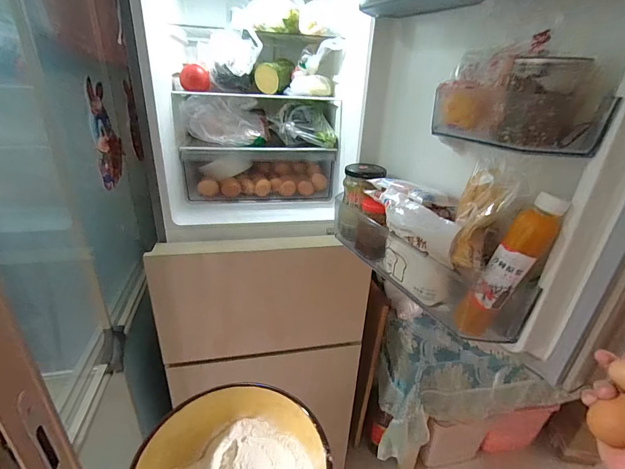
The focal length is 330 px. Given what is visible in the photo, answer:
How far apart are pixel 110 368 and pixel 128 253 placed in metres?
0.392

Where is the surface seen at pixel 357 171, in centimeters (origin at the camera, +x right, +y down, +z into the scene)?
(9.0, -12.7, 66.1)

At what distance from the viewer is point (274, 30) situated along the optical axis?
844 mm

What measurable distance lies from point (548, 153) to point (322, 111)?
70.5cm

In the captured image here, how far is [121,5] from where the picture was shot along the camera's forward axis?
0.618 m

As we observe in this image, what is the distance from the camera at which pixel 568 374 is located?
1.472 ft

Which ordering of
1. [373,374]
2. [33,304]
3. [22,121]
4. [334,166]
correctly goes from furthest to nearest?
[373,374], [334,166], [22,121], [33,304]

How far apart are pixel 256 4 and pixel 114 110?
0.450m

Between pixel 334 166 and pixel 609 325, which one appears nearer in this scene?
pixel 609 325

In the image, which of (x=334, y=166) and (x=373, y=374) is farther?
(x=373, y=374)

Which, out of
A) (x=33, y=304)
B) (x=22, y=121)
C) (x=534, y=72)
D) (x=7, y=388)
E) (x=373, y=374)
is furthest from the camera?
(x=373, y=374)

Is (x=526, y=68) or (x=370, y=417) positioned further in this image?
(x=370, y=417)

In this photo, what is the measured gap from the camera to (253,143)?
913 mm

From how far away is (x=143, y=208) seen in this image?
0.963 meters

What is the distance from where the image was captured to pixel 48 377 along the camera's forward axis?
1.778ft

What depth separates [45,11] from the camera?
65.5cm

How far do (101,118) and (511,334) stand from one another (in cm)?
81.6

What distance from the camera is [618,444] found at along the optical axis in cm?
31.4

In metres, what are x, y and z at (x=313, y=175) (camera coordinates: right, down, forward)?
(0.003, -0.180, 1.013)

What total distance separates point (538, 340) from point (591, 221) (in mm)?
180

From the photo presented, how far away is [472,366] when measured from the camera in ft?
3.245

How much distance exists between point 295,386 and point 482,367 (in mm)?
584

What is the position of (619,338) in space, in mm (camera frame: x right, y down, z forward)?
(396, 135, 426)
